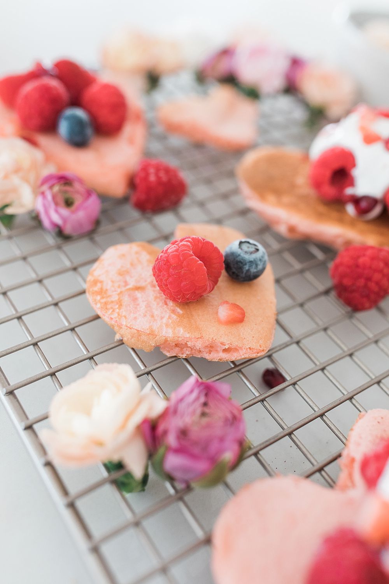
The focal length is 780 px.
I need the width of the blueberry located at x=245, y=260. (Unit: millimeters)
15
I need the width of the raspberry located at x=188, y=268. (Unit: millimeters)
20
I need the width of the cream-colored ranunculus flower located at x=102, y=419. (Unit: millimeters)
33
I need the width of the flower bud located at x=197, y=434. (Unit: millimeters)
29
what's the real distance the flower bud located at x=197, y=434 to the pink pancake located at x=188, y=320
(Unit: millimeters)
52
